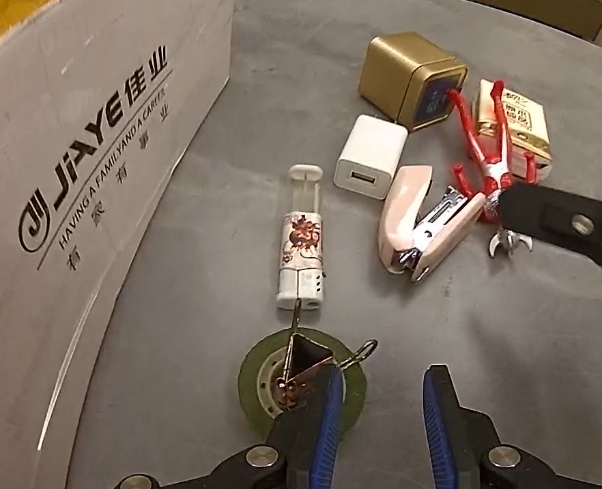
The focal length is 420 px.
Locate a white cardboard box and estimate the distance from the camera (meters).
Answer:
(39, 187), 0.106 meters

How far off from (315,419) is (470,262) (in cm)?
14.5

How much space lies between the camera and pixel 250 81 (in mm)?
284

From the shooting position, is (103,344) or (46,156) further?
(103,344)

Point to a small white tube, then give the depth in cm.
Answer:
(303, 243), 18.9 cm

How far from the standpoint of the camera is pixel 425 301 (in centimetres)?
18.7

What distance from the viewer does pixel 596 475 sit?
13.5 cm

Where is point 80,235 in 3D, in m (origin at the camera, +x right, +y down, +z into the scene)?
(-0.079, -0.004, 0.134)

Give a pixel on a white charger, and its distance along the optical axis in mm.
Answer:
[371,157], 213 mm

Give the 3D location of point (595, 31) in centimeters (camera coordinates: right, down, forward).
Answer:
(115.8, -92.3, 125.2)

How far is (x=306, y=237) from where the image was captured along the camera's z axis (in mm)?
191

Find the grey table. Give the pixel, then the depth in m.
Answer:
(552,352), 0.174 m

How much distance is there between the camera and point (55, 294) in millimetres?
125

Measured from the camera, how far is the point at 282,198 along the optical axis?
220mm

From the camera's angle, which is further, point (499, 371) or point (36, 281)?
point (499, 371)

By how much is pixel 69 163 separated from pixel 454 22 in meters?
0.44

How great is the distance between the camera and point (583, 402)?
0.16 metres

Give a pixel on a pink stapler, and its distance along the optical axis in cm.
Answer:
(424, 222), 18.7 cm

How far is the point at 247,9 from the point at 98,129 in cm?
30.4

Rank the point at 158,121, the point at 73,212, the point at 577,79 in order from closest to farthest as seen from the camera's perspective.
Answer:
the point at 73,212 → the point at 158,121 → the point at 577,79

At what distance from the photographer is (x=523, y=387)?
0.16 metres

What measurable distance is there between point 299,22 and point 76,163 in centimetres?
30.1

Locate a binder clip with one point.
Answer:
(306, 363)
